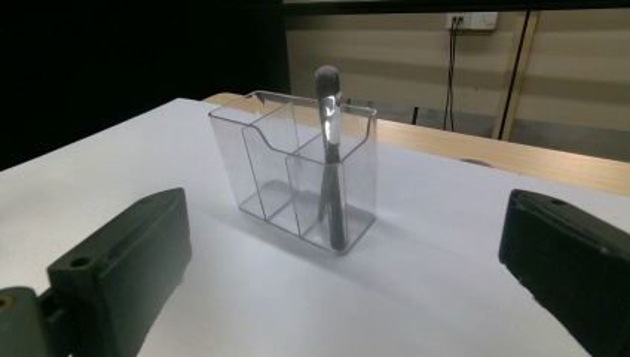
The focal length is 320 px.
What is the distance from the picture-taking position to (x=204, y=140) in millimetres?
459

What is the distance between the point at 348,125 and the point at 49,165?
0.448 meters

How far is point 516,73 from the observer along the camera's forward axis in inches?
47.40

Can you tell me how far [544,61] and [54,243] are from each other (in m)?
1.439

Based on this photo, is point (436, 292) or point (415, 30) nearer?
point (436, 292)

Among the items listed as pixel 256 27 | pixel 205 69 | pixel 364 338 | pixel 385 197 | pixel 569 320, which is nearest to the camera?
pixel 569 320

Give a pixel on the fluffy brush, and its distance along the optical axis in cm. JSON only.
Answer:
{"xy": [329, 82], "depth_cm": 24.7}

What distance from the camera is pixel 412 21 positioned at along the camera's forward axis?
4.281 ft

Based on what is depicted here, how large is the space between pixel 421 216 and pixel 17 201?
455 millimetres

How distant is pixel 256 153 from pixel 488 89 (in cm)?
132.2

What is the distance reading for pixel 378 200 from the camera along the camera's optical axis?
30.6 cm

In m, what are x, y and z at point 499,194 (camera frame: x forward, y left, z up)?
(0.292, -0.169, -0.015)

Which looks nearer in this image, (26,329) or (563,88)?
(26,329)

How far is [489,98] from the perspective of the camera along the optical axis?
130.3 cm

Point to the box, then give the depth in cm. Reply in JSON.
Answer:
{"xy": [297, 168], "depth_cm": 22.7}

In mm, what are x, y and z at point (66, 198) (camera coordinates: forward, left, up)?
(373, 289, -24)

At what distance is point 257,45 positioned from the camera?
125.2 centimetres

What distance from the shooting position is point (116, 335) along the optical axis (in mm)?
58

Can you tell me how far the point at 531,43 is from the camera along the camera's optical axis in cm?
113.5
